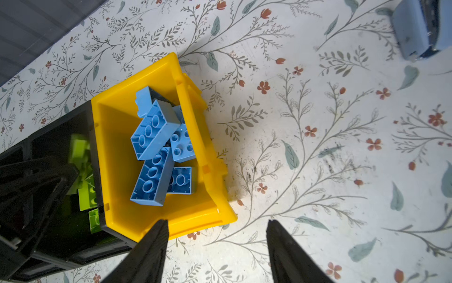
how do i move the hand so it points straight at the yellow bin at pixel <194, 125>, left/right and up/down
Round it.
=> left: 3 cm / up: 3 cm
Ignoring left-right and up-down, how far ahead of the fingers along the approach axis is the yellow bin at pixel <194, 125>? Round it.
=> 8 cm
